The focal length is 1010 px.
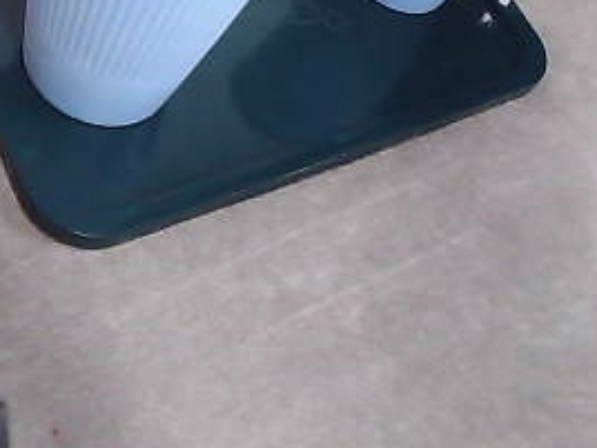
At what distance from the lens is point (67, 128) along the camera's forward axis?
0.368 m

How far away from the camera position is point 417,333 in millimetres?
392

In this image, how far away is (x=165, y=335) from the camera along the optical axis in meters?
0.351

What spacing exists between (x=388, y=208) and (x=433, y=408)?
0.085 meters

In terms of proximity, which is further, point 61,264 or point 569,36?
point 569,36

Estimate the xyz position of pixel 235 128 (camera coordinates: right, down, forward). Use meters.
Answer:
(-0.025, -0.038, 0.399)

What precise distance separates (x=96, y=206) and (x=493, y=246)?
0.170m

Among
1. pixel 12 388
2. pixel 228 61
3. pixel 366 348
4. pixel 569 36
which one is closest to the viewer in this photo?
pixel 12 388

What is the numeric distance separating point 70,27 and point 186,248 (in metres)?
0.091

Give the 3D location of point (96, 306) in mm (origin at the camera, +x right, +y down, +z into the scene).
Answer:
(-68, 28, 346)

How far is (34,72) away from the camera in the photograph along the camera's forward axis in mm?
362

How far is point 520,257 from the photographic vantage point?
16.98 inches

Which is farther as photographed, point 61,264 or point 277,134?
point 277,134

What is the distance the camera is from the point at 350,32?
0.449 metres

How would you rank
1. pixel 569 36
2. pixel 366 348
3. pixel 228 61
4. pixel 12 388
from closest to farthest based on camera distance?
pixel 12 388, pixel 366 348, pixel 228 61, pixel 569 36

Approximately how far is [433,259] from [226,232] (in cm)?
8.9

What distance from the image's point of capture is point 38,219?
0.349 m

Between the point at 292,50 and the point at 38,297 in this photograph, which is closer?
the point at 38,297

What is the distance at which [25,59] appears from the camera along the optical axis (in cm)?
36.8

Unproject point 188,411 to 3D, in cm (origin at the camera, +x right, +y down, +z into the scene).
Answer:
(-3.7, 6.2, 34.2)

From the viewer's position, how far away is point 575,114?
489 mm

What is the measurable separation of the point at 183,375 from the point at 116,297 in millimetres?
35
